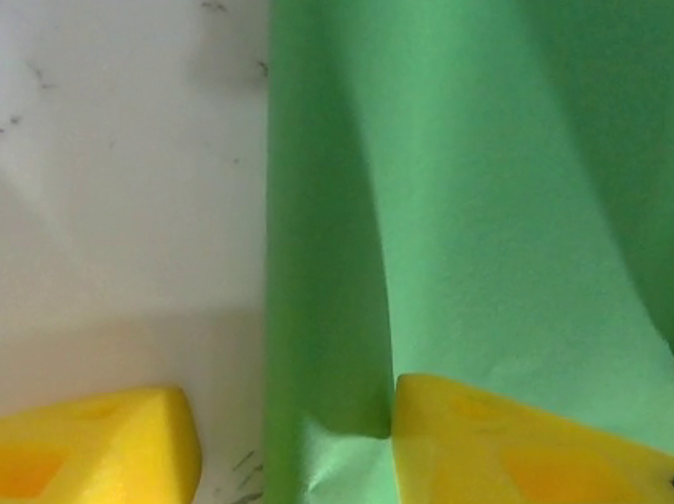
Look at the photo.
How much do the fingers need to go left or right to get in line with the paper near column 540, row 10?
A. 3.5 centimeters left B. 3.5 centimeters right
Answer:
B
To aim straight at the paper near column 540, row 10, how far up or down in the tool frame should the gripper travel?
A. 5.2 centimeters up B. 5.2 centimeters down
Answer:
A
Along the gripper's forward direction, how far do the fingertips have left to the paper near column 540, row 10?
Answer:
2.3 centimeters
